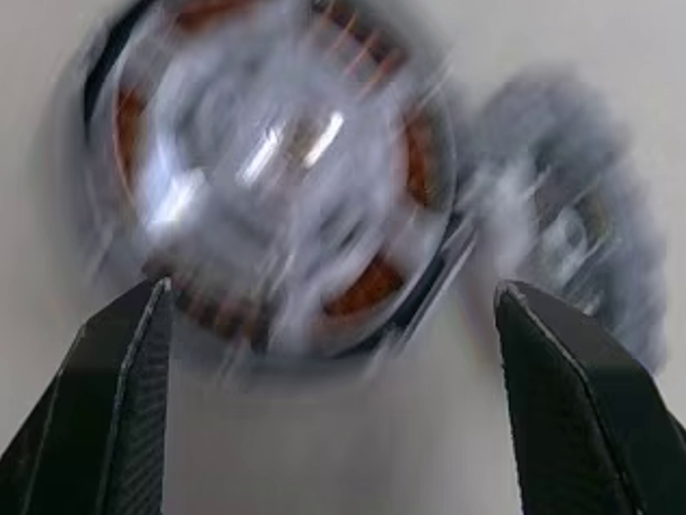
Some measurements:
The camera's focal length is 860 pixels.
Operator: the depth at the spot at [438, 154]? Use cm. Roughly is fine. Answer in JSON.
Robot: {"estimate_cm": 17}
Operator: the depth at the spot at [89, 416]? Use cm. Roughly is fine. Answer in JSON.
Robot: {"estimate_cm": 8}
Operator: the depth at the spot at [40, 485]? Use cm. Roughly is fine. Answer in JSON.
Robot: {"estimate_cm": 7}
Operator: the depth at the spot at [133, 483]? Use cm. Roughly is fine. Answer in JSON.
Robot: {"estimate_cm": 8}
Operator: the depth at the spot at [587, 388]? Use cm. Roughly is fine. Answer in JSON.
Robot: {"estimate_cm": 8}
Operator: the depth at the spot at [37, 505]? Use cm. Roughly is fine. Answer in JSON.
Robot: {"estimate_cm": 7}
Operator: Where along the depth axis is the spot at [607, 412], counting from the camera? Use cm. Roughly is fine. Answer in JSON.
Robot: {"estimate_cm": 8}
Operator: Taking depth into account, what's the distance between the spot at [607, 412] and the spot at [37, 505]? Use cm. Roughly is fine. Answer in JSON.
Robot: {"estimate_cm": 5}
